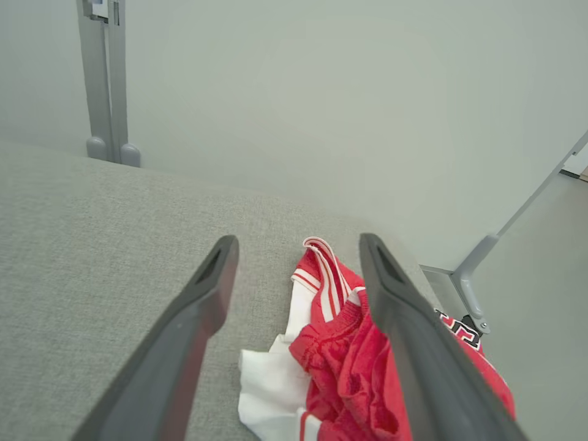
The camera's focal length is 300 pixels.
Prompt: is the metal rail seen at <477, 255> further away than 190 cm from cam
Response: no

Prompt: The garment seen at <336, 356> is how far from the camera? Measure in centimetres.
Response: approx. 19.2 cm

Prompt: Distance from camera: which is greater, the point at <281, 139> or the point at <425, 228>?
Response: the point at <425, 228>

